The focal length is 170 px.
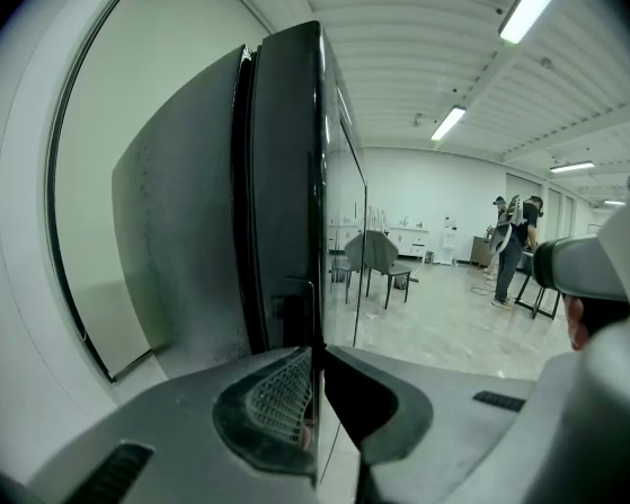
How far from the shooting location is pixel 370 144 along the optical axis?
3.617 m

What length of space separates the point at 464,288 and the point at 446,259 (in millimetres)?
1592

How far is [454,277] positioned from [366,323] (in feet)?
7.787

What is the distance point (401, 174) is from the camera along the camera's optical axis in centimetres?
360.7

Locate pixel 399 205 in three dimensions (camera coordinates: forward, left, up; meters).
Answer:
(3.735, -1.987, 1.113)

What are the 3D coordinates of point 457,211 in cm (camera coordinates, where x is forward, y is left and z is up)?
(332.6, -336.6, 101.5)

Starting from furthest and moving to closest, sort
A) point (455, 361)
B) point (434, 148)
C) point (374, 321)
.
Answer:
point (434, 148) → point (374, 321) → point (455, 361)

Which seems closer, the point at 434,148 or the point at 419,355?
the point at 419,355

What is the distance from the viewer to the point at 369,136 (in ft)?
11.805

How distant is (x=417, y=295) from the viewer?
2.038 meters

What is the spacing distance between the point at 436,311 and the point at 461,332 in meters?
0.399

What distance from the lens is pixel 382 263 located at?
1650 millimetres

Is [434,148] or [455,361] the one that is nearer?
[455,361]

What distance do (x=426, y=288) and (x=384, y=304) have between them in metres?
0.962

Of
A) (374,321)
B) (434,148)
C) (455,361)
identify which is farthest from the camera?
(434,148)

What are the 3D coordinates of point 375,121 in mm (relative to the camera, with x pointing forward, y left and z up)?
(2870, -1197, 2641)

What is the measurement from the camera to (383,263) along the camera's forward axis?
164.2 cm

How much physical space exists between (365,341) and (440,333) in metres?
0.766

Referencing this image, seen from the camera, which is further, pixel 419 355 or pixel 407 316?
pixel 407 316

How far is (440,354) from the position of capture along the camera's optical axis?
1.050 metres

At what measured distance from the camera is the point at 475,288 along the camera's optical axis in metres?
2.166

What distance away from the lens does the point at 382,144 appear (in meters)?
3.538

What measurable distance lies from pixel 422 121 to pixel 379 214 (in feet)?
6.765
